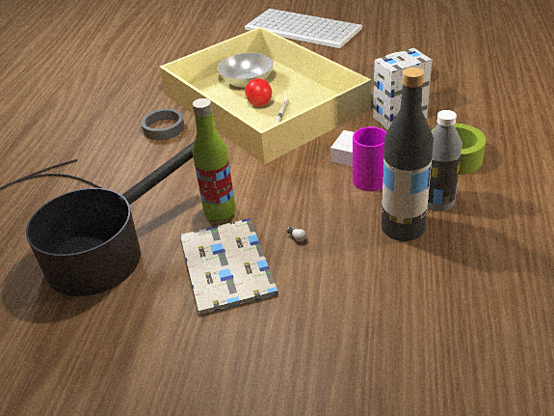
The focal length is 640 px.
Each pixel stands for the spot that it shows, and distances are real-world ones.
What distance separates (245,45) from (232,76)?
105mm

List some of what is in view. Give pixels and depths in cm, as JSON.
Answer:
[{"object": "pot", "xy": [90, 229], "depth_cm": 117.5}, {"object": "bottle", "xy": [444, 162], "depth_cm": 108.4}, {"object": "mug", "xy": [368, 158], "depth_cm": 116.3}]

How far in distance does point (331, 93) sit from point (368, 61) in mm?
183

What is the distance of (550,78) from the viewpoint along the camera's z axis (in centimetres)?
148.0

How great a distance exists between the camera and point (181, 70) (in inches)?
60.85

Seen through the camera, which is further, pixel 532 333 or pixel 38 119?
pixel 38 119

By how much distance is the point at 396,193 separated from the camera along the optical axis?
1041 mm

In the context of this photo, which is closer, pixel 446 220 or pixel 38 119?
pixel 446 220

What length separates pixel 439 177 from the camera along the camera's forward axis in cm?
110.5

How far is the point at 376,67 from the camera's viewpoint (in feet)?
4.34

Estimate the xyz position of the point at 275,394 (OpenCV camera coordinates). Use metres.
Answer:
(-0.003, 0.256, 0.885)

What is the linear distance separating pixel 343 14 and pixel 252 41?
34.8cm

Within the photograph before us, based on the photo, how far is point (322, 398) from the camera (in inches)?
34.45

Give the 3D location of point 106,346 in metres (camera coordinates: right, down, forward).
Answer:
(-0.258, 0.208, 0.973)

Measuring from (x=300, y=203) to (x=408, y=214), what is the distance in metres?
0.22

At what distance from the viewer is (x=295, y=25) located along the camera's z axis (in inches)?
69.61

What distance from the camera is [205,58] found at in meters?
1.57
